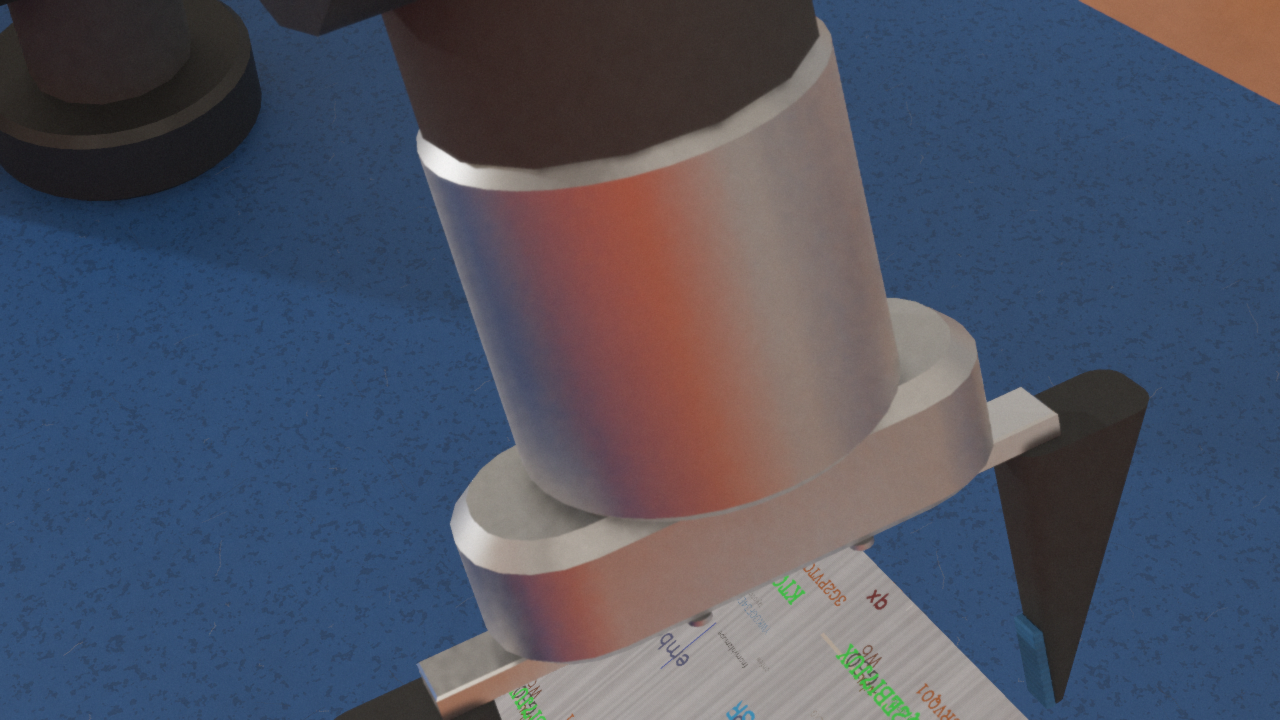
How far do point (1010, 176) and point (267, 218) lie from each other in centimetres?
30.7

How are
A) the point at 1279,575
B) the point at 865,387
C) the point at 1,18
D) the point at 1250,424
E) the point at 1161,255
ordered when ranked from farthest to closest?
the point at 1,18 → the point at 1161,255 → the point at 1250,424 → the point at 1279,575 → the point at 865,387

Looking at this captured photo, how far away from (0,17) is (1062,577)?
0.678 meters

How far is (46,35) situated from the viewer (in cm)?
79.5

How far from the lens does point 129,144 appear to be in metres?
0.805

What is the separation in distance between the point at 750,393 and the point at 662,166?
1.73 inches

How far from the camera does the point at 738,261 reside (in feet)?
1.024

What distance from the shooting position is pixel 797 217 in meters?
0.316

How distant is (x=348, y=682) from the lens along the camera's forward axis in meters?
0.650

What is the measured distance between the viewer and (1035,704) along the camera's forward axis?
2.078 feet

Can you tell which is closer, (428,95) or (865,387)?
(428,95)

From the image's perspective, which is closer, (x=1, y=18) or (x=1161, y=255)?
(x=1161, y=255)

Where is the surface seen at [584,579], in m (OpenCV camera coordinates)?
(-0.010, 0.038, 0.344)

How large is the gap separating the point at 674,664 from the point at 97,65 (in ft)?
1.525

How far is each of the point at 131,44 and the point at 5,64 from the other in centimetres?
7.2

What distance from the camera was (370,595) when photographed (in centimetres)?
67.5

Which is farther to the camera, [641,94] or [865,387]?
[865,387]

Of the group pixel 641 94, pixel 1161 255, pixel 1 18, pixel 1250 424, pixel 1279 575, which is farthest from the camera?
pixel 1 18

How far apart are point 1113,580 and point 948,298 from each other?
0.477 ft

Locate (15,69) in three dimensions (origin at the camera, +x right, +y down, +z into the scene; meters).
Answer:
(-0.264, -0.123, 0.837)

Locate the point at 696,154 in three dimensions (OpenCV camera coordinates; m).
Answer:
(0.009, -0.031, 0.302)

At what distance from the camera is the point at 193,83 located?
2.706 ft

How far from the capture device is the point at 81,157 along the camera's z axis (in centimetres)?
80.6
